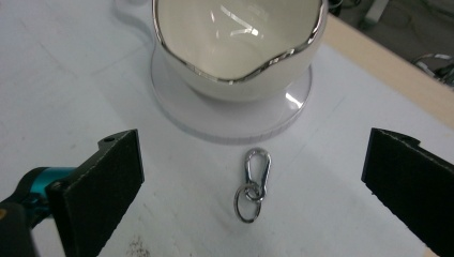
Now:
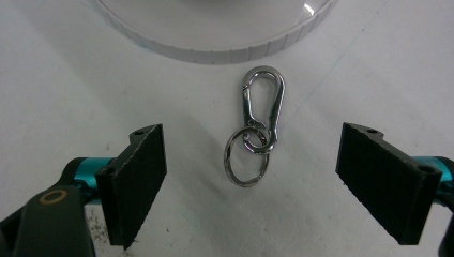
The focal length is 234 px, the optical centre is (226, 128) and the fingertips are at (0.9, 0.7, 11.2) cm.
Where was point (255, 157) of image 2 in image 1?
[252, 204]
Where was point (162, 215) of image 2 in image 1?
[187, 243]
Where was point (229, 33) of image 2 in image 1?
[238, 128]
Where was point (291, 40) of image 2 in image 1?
[275, 133]
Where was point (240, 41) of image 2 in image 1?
[244, 132]
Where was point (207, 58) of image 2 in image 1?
[224, 141]
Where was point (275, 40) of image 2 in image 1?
[265, 133]
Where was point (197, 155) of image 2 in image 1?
[213, 202]
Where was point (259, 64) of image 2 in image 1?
[255, 146]
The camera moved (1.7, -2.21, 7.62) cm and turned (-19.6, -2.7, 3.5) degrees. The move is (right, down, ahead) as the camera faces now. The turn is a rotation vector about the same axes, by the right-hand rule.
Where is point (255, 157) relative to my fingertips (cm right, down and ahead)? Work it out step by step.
In image 1: (252, 204)
Lens distortion: small
Without the rotation = (252, 204) rotated by (19.6, 2.7, -3.5) degrees = (264, 120)
Shift in y = 120 - 157 = -37 px
Pixels from centre = 120 - 128 = -8 px
Depth = (focal length * move down - pixels from centre * move ahead) / shift = (234 * (-2.21) - (-8) * 7.62) / (-37) = (-517.14 - (-60.96)) / (-37) = -456.18 / (-37) = 12.3 cm
Right of the camera = (x - centre x) * depth / focal length = (255 - 226) * 12.3 / 234 = 1.5 cm
Down from the camera = (y - centre y) * depth / focal length = (157 - 128) * 12.3 / 234 = 1.5 cm
From the fingertips = (right, down, depth) - fingertips = (1.5, 1.5, 12.3) - (0.9, 0.7, 11.2) = (0.6, 0.8, 1.1) cm
Between the fingers? maybe
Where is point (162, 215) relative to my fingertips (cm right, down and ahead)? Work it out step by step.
In image 1: (187, 243)
Lens distortion: small
Without the rotation = (187, 243) rotated by (19.6, 2.7, -3.5) degrees = (206, 156)
Shift in y = 156 - 215 = -59 px
Pixels from centre = 156 - 128 = 28 px
Depth = (focal length * move down - pixels from centre * move ahead) / shift = (234 * (-2.21) - 28 * 7.62) / (-59) = (-517.14 - 213.36) / (-59) = -730.5 / (-59) = 12.4 cm
Right of the camera = (x - centre x) * depth / focal length = (162 - 226) * 12.4 / 234 = -3.4 cm
Down from the camera = (y - centre y) * depth / focal length = (215 - 128) * 12.4 / 234 = 4.6 cm
From the fingertips = (right, down, depth) - fingertips = (-3.4, 4.6, 12.4) - (0.9, 0.7, 11.2) = (-4.3, 3.9, 1.2) cm
Between the fingers? no
